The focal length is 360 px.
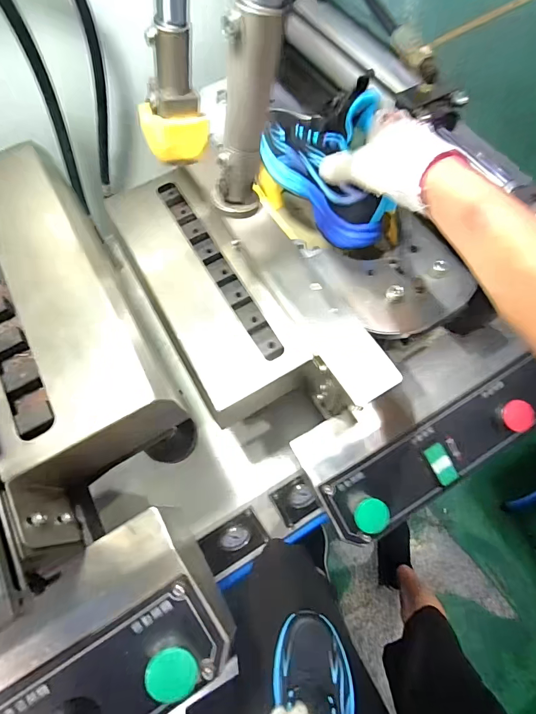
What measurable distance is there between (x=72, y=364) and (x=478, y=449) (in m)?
0.487

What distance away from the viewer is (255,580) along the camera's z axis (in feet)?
1.779

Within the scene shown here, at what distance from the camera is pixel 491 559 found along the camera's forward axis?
45.79 inches

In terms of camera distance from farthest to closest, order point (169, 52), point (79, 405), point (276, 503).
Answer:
point (276, 503) → point (169, 52) → point (79, 405)

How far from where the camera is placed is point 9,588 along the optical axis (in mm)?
222

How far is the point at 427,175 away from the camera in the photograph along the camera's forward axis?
0.321 meters

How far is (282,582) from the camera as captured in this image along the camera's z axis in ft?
1.759

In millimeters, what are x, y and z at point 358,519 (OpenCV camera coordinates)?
(106, 190, 425)

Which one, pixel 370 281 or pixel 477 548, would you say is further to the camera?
pixel 477 548

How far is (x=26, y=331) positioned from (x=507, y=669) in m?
1.440

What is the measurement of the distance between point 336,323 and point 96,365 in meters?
0.243

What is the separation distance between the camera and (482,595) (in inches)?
43.29

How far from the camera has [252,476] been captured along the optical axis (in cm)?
58.9

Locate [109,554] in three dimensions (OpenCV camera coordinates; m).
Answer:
(-0.140, 0.175, 0.322)

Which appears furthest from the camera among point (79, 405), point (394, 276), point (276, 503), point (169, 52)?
point (276, 503)

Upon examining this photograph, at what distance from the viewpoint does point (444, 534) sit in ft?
3.827

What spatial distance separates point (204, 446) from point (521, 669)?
1.174m

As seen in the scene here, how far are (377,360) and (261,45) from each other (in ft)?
0.918

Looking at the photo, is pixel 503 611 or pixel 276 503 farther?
pixel 503 611

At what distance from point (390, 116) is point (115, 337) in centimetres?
34.3

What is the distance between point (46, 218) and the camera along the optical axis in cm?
37.0

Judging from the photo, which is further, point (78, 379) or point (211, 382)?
point (211, 382)

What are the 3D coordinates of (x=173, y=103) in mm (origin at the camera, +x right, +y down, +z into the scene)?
(-98, -265, 380)
